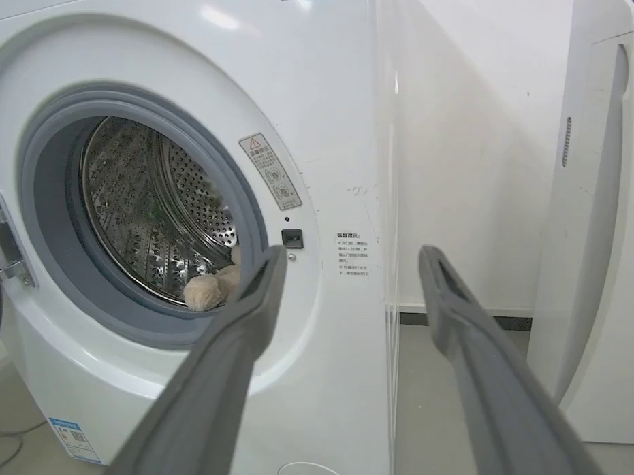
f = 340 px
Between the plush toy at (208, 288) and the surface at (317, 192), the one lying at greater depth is the plush toy at (208, 288).
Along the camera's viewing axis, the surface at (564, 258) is 0.527 meters out.
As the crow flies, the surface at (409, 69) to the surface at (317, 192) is 0.561 meters.
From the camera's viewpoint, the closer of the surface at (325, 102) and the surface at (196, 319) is the surface at (325, 102).
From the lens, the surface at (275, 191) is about 0.351 meters away.
